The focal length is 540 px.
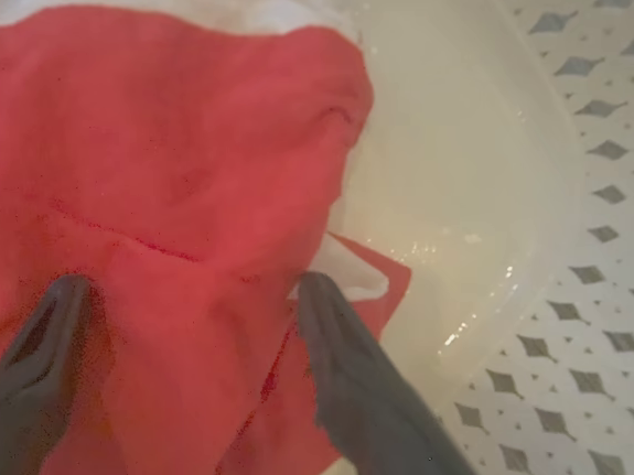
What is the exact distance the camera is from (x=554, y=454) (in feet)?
0.47

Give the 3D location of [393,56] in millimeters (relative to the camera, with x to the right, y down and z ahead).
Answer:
(19, -46, 142)

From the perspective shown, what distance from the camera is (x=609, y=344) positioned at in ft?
0.47

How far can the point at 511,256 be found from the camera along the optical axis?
6.25 inches

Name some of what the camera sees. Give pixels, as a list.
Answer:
- clothing [191,120]

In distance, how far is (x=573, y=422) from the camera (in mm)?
144

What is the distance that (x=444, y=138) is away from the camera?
148 mm

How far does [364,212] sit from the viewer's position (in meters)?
0.15

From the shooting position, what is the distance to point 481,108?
0.14 metres

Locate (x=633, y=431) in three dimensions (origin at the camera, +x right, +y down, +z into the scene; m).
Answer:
(0.070, 0.043, 0.135)

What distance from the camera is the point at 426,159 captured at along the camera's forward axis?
15.0cm
